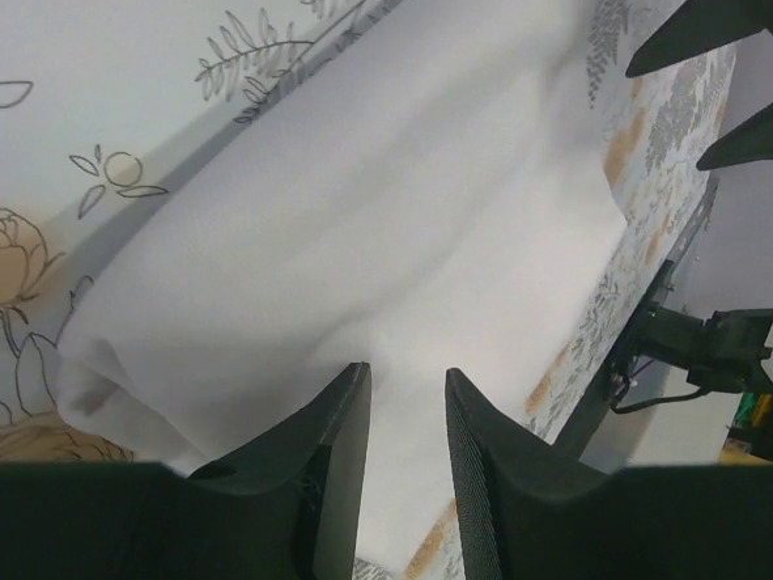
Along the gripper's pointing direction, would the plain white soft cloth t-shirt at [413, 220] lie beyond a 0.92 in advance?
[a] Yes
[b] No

a

